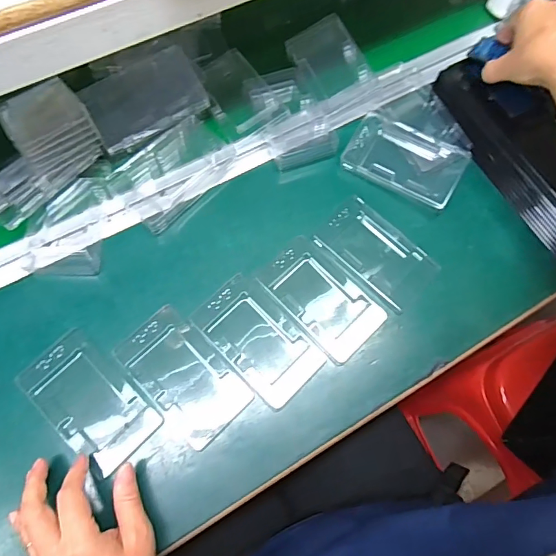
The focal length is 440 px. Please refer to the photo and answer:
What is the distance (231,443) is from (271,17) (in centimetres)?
115.4

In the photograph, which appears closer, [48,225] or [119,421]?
[119,421]

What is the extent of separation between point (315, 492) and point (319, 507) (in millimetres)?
18

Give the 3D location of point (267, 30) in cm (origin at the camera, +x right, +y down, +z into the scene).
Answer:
(-2.7, -67.7, 121.4)

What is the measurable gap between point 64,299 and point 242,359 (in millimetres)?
191

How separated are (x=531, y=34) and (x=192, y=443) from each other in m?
0.502

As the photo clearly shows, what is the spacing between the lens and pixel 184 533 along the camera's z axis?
39.2 centimetres

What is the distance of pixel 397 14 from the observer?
802mm

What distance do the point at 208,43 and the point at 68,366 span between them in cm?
39.6

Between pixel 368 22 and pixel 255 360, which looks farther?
pixel 368 22

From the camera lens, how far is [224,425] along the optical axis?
423 mm

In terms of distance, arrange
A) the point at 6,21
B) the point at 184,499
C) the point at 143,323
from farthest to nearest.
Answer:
the point at 143,323 → the point at 184,499 → the point at 6,21

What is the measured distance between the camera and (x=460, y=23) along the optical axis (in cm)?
64.3

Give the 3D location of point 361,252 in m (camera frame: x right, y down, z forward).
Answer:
(0.091, -0.028, 0.484)

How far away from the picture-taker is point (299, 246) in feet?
1.576

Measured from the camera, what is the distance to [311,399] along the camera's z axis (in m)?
0.435

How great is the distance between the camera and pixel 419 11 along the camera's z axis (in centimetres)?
76.6

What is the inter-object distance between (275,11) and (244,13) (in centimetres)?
8.3

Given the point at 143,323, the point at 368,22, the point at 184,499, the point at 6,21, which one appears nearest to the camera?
the point at 6,21

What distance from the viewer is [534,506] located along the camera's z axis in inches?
10.47

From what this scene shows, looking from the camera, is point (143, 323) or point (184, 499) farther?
point (143, 323)

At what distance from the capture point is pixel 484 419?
74.6 cm

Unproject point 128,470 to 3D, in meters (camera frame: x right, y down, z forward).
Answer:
(-0.127, 0.163, 0.376)
